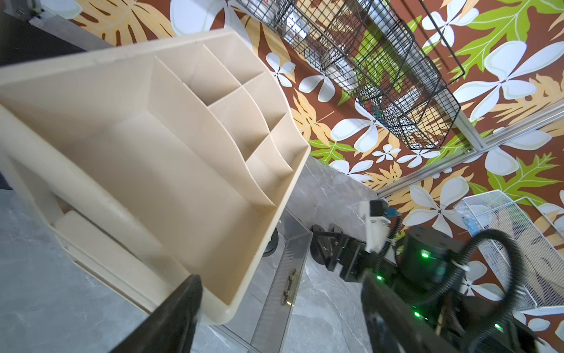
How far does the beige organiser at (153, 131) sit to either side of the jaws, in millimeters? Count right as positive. -113
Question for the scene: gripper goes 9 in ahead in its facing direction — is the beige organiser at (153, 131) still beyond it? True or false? false
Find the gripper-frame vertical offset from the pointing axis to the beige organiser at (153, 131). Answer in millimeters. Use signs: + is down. -40
